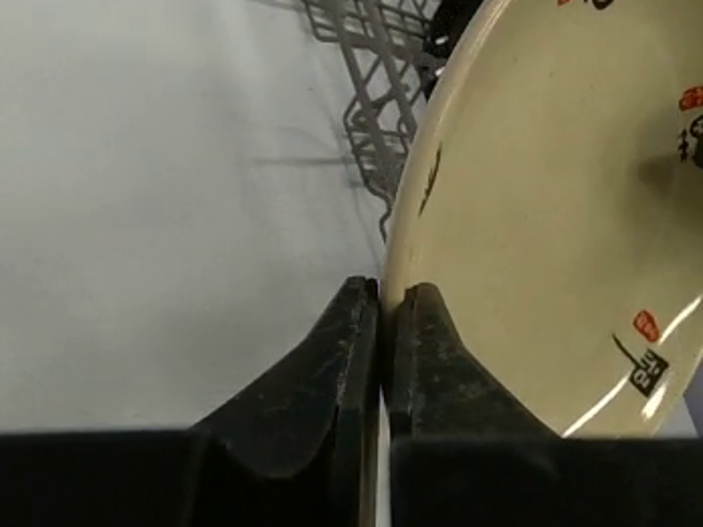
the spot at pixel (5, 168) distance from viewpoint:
0.298 meters
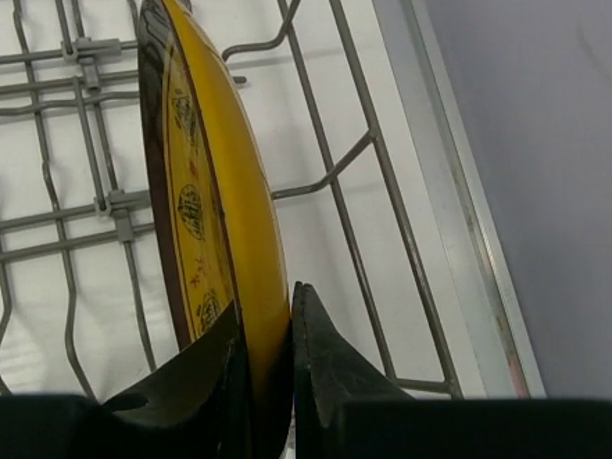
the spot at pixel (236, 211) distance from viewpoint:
0.107 meters
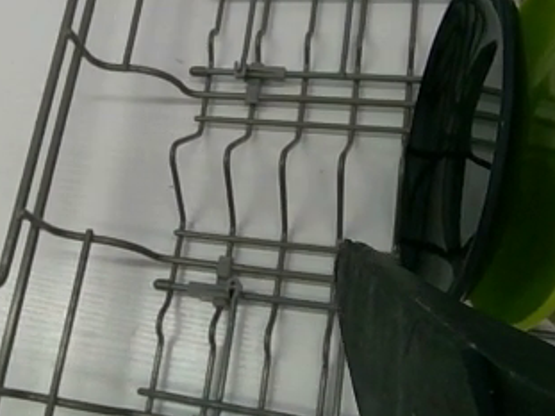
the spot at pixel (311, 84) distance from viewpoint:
0.410 meters
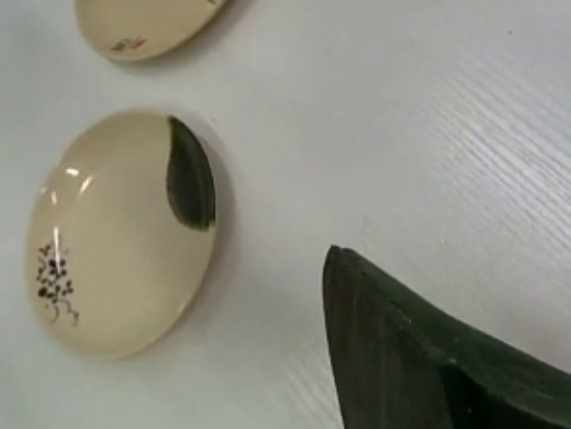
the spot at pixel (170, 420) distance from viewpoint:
0.404 meters
